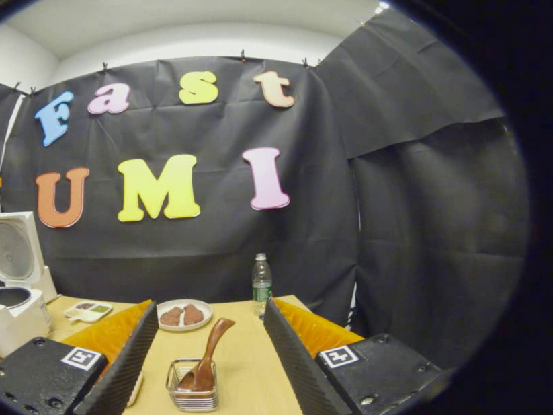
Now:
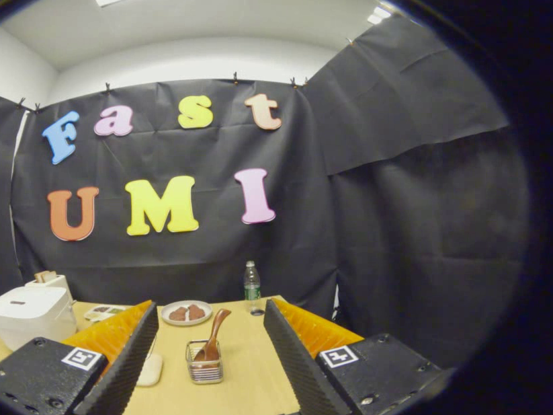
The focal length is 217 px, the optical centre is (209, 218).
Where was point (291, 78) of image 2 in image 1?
[303, 58]
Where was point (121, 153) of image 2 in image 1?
[115, 132]
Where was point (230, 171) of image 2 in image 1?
[238, 151]
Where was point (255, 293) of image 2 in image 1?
[266, 293]
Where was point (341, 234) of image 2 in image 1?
[362, 225]
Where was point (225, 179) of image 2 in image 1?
[232, 159]
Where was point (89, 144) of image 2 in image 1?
[82, 123]
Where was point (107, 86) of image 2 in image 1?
[104, 66]
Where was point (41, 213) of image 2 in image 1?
[29, 198]
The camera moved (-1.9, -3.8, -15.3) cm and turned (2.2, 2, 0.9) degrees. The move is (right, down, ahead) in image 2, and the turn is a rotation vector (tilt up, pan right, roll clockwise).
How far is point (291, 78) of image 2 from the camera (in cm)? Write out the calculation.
Same point in image 1: (303, 58)
Lens distortion: too large to triangulate
Depth by eye ≈ 120.5 cm
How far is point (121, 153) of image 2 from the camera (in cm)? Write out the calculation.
Same point in image 1: (115, 132)
Lens distortion: too large to triangulate
Depth by eye ≈ 107.8 cm
